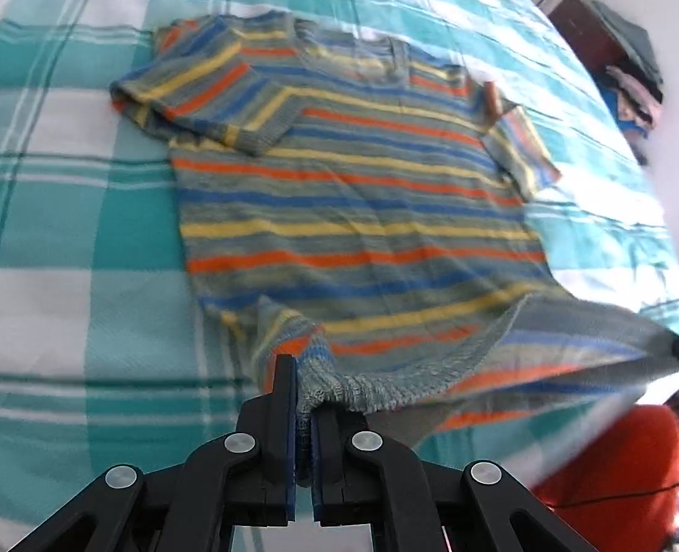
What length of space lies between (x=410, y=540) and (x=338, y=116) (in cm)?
35.9

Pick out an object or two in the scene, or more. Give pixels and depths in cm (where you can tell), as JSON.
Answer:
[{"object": "small knitted striped T-shirt", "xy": [358, 203], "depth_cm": 31.7}, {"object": "hem", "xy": [426, 384]}]

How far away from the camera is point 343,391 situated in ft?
0.370

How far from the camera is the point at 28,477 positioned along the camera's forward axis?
14.5 cm

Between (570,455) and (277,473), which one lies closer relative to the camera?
(277,473)

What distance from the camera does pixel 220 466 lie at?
7.5cm

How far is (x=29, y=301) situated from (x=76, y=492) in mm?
126

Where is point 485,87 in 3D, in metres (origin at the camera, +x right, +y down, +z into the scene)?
(0.211, -0.259, 0.463)

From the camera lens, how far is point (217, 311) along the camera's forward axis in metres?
0.240

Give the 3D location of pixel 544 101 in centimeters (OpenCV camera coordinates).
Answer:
(37.3, -30.2, 55.9)

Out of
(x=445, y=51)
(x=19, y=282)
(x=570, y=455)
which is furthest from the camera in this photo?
(x=445, y=51)

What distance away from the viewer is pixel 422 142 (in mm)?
387

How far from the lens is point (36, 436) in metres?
0.160

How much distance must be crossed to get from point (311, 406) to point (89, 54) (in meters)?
0.368

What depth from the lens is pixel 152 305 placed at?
0.224 m

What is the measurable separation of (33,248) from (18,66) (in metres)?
0.202

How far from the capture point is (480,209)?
1.253 feet

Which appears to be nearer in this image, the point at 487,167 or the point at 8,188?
the point at 8,188
